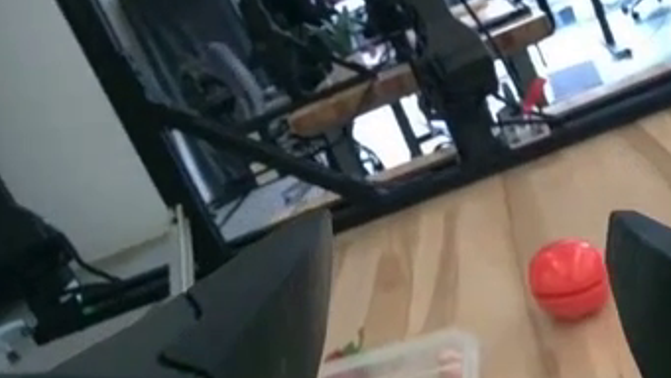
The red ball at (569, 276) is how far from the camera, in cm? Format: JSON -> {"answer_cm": 41.7}
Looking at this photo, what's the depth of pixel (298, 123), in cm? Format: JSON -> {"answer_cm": 181.4}
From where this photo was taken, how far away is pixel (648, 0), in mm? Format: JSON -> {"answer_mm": 3398}
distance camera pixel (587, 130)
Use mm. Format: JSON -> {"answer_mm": 689}
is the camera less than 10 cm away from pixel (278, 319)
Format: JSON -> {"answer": true}
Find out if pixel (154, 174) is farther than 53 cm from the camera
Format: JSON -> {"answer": true}
